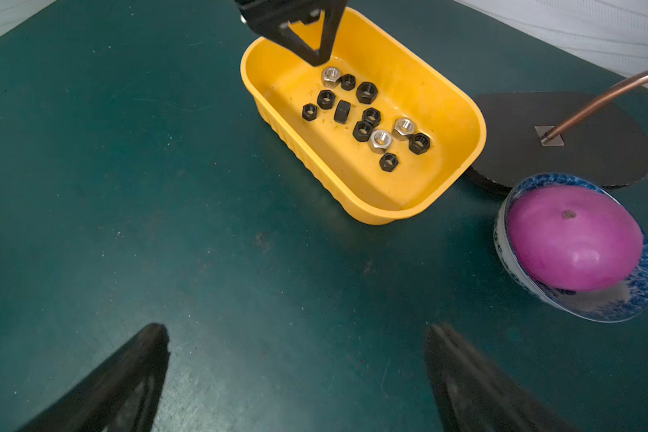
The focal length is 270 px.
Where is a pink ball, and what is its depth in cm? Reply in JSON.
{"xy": [574, 234], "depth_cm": 20.9}
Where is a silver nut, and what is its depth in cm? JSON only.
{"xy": [380, 141], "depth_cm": 32.9}
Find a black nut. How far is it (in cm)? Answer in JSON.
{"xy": [367, 92], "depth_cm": 35.1}
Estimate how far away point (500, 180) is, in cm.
29.1
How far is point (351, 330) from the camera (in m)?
0.254
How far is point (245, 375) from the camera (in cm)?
23.9
